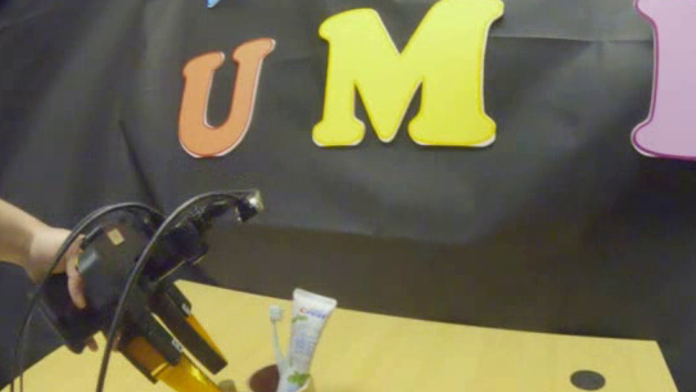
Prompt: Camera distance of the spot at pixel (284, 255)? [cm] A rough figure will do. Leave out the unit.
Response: 85

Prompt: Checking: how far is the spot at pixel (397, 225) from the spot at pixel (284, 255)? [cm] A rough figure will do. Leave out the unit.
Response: 27

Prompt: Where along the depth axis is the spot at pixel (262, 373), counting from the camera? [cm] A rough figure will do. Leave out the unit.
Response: 44

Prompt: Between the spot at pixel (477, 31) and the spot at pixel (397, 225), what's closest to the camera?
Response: spot at pixel (477, 31)

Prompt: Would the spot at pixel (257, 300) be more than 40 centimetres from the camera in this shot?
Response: Yes.

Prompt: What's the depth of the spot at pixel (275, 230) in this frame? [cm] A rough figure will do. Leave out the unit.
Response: 85

